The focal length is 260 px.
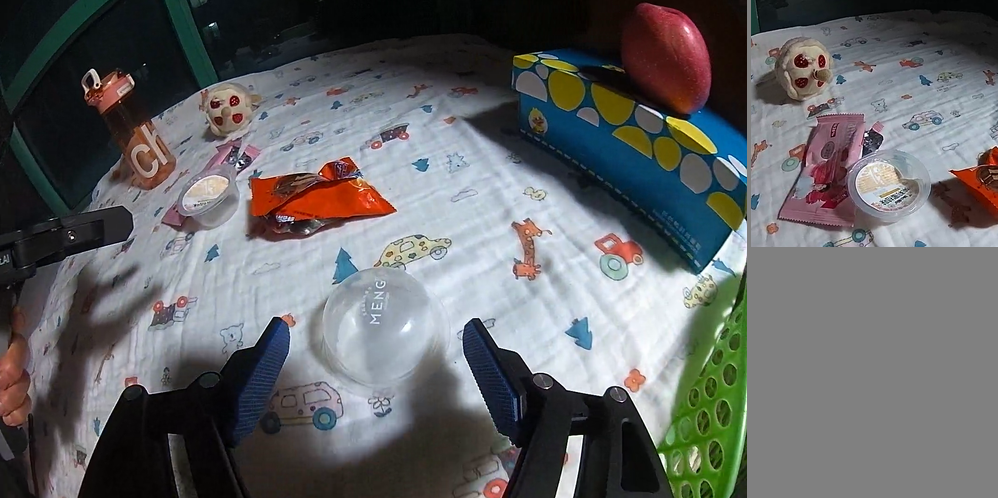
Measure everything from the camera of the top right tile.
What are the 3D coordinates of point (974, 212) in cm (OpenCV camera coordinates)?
(9.1, 8.2, 21.3)

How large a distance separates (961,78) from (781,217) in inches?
13.02

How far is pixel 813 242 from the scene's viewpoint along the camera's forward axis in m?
0.205

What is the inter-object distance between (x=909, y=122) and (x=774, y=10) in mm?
386

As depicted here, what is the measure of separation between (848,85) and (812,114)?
0.077 metres

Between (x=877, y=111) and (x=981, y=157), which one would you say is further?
(x=877, y=111)

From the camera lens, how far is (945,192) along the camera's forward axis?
0.234 m

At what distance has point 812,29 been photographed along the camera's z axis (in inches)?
20.17

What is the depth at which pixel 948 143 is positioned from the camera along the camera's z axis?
28.5 centimetres

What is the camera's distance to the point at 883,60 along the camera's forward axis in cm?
44.7

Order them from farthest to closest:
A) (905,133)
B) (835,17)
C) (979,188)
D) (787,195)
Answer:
(835,17) > (905,133) > (787,195) > (979,188)

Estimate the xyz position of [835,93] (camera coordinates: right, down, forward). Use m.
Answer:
(-0.058, -0.045, 0.375)

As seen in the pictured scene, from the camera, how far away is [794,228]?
217 millimetres

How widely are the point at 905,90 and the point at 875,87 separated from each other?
44 millimetres

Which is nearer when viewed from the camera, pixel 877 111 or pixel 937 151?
pixel 937 151

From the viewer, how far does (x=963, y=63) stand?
1.444 ft

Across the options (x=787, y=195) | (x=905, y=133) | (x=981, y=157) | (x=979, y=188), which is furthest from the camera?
(x=905, y=133)

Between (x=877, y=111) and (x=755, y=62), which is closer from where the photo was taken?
(x=877, y=111)

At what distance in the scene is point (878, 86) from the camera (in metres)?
0.382

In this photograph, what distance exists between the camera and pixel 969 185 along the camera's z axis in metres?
0.201

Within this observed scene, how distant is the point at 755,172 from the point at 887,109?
18.4 centimetres

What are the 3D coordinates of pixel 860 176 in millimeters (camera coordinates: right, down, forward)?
(-12, 44, 213)

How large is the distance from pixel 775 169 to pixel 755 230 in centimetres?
7.4
